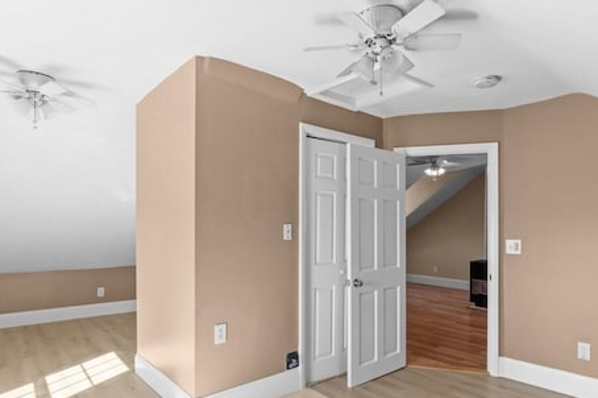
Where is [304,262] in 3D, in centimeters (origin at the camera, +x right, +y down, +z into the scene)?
(5, 54, 325)

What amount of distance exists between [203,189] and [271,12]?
1192 mm

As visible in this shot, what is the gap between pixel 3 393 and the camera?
3.16 metres

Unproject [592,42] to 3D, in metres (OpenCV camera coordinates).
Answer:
(1.50, -0.79, 2.03)

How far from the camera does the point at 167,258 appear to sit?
304 cm

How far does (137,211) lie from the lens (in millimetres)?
3677

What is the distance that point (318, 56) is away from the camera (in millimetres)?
2713

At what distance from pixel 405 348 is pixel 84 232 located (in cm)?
427

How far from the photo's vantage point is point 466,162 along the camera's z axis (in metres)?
6.71

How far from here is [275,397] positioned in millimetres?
2954

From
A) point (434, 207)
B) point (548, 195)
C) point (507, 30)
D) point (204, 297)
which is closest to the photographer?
point (507, 30)

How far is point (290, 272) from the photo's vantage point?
3161 millimetres

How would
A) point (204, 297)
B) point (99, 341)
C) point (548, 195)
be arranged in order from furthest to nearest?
point (99, 341) → point (548, 195) → point (204, 297)

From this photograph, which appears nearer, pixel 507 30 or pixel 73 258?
pixel 507 30

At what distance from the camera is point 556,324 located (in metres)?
3.20

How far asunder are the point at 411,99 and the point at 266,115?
1.30 meters

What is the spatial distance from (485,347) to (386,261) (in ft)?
5.99

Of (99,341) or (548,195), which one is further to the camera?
(99,341)

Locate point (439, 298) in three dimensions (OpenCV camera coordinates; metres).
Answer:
(2.61, 1.86, 7.10)

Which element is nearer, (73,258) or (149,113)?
(149,113)

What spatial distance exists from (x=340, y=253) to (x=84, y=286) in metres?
4.31

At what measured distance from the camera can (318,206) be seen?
134 inches

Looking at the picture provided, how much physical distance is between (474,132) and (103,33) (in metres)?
3.13
